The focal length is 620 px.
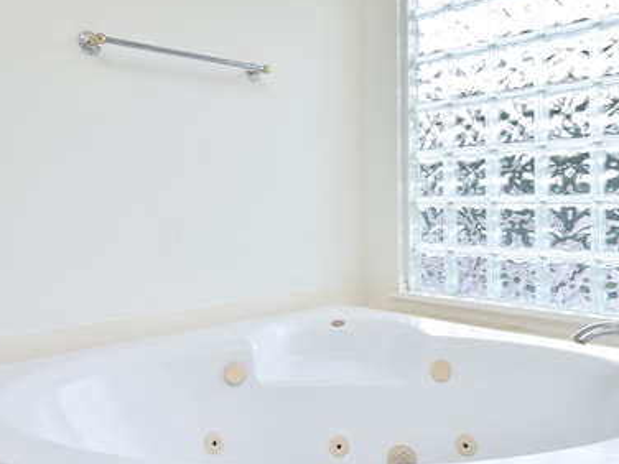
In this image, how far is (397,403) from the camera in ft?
5.85

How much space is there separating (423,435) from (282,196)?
94cm

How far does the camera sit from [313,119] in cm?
231

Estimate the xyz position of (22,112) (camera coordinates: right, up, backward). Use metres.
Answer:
(-0.73, 0.31, -1.62)

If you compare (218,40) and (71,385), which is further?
(218,40)

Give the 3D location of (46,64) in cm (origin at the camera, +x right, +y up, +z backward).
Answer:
(-69, 44, -165)

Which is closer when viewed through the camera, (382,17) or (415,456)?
(415,456)

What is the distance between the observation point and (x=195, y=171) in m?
1.97

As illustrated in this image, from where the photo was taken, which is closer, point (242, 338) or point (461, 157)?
point (242, 338)

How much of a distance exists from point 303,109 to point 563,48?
92cm

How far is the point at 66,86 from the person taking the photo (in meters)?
1.69

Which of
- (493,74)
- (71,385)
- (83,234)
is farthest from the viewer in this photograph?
(493,74)

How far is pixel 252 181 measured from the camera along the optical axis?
6.96 feet

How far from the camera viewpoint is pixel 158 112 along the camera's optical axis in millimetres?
1875

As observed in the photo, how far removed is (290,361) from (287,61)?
106 centimetres

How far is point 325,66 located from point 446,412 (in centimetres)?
134

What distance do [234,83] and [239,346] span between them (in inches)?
34.1

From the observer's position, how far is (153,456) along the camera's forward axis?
1557mm

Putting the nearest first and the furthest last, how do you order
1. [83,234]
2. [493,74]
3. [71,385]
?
[71,385]
[83,234]
[493,74]

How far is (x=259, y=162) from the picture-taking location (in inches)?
84.2

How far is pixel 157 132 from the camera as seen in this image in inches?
73.7

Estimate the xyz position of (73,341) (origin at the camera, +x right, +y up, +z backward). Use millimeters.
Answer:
(-642, -298, -1735)

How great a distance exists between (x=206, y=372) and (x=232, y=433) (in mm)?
183
